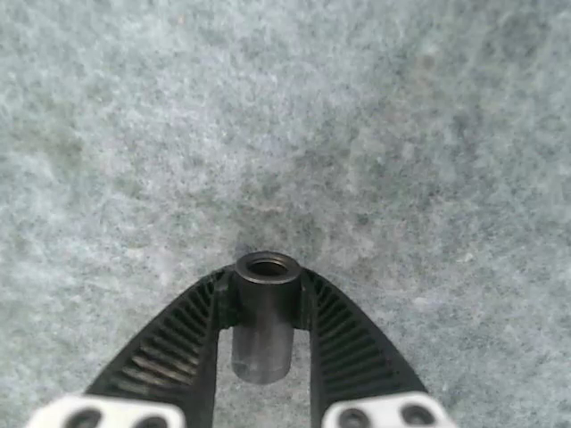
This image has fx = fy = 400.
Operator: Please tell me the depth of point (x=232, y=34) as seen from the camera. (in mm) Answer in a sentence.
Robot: Point (x=232, y=34) sits 109 mm from the camera.
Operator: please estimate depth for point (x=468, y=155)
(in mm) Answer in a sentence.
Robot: In camera coordinates, point (x=468, y=155) has a depth of 119 mm.
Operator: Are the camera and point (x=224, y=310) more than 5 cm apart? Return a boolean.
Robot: True
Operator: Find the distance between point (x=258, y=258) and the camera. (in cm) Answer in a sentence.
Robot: The distance between the lens and point (x=258, y=258) is 12.1 cm.
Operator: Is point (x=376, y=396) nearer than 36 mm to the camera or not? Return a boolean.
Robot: False
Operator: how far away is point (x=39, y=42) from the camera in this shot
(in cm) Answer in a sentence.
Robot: In this image, the depth of point (x=39, y=42) is roughly 10.9 cm.
